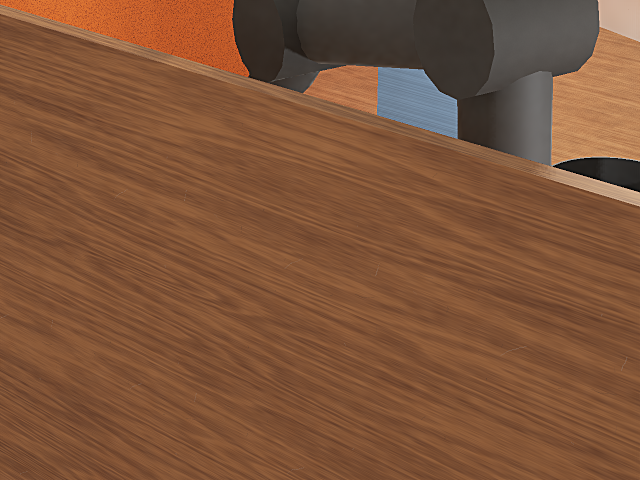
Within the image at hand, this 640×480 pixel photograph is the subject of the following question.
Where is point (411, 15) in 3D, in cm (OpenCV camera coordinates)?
(7.2, -17.8, 98.5)

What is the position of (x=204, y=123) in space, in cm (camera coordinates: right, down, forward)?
(-9.7, -9.8, 104.2)

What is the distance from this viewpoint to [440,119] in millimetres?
2568

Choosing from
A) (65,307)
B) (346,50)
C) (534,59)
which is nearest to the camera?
(534,59)

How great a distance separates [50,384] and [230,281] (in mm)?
358

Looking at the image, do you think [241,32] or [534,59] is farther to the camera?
[241,32]

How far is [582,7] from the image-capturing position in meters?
0.92

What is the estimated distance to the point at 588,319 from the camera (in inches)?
33.70

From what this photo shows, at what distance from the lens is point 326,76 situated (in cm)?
469.3

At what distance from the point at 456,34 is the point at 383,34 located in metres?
0.12

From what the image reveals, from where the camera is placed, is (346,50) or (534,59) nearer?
(534,59)

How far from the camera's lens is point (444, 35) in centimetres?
92.7

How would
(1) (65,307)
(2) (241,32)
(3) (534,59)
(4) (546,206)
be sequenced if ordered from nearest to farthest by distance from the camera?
(4) (546,206) → (3) (534,59) → (2) (241,32) → (1) (65,307)

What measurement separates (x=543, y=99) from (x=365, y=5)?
0.621ft

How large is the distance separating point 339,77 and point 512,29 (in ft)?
12.54

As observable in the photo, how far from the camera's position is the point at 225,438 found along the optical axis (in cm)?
117.8

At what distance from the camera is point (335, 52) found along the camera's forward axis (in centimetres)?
110.0

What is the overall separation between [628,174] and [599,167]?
4.0 cm

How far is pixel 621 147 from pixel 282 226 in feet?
10.62

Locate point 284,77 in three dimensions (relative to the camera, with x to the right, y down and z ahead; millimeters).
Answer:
(-33, -152, 1165)

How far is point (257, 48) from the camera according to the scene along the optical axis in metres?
1.17

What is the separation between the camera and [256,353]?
110.3 centimetres

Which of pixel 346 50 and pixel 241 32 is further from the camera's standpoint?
pixel 241 32
